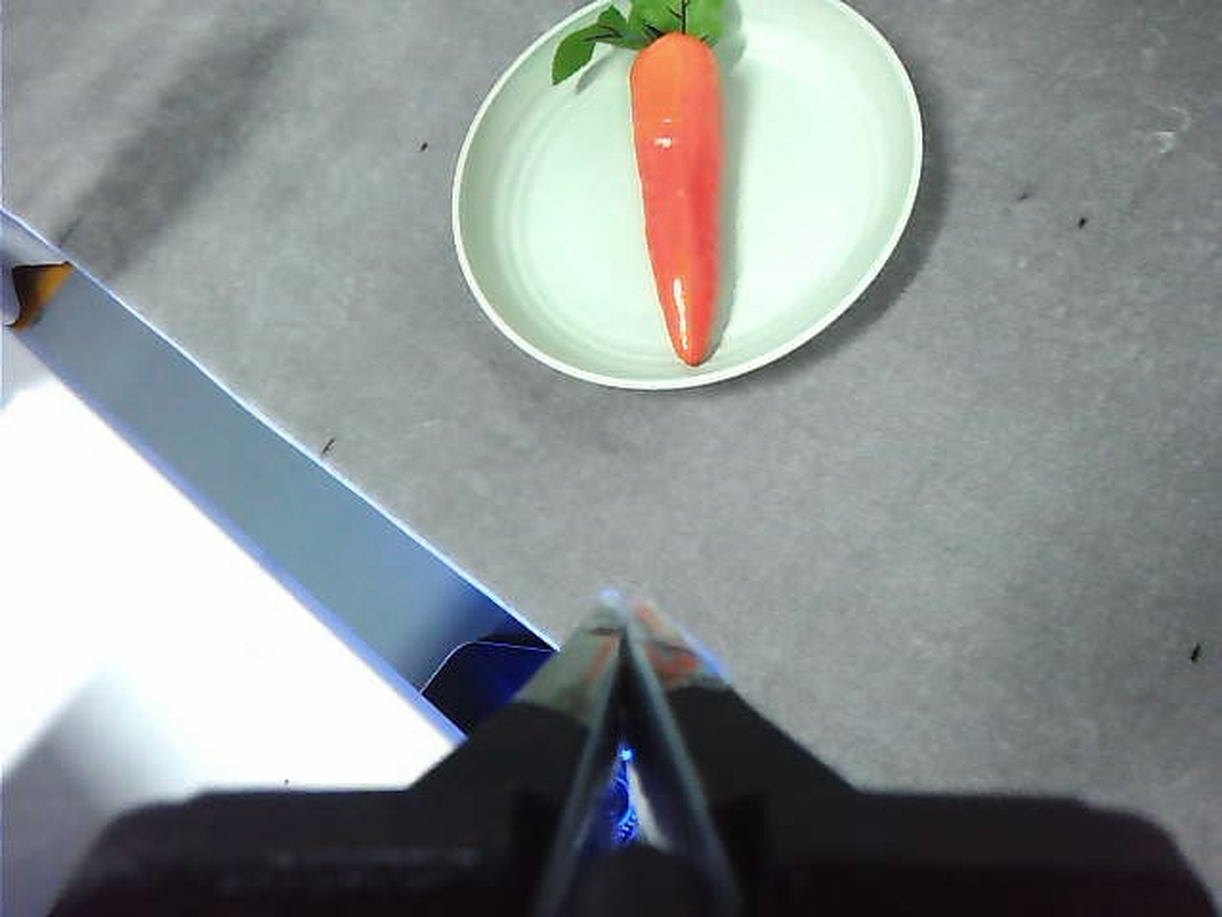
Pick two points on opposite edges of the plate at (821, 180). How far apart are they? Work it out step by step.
Real size ≈ 19.7 cm
Opposite edges: (453, 198), (915, 192)
Size in pixels = sqrt((915 - 453)^2 + (198 - 192)^2) = 462 px
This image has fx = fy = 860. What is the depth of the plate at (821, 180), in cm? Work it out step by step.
Distance from the camera = focal length * real size / size in pixels = 860 * 19.7 / 462 = 36.7 cm
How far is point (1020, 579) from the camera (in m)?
0.305
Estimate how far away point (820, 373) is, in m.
0.347
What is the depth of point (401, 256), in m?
0.415
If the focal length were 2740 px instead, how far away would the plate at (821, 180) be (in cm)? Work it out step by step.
Distance from the camera = focal length * real size / size in pixels = 2740 * 19.7 / 462 = 116.8 cm
